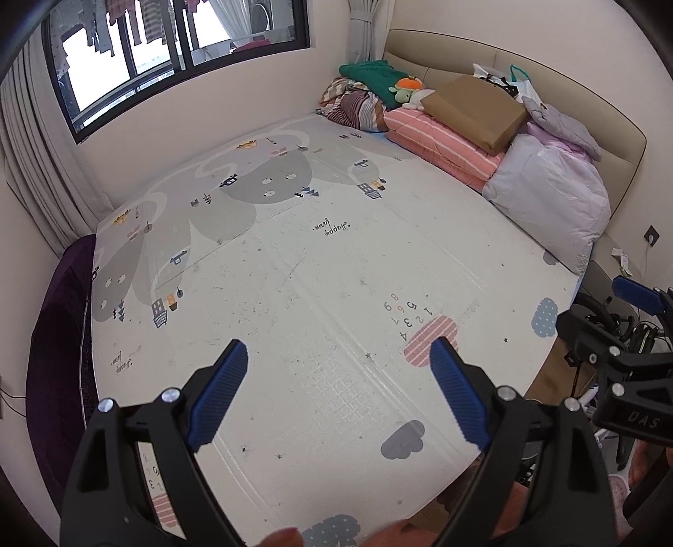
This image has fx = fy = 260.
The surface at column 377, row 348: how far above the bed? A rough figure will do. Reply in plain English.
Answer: It's 0 cm up.
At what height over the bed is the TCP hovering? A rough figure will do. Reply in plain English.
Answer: I'd estimate 43 cm.
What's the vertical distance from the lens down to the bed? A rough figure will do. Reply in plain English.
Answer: The camera is at 56 cm.
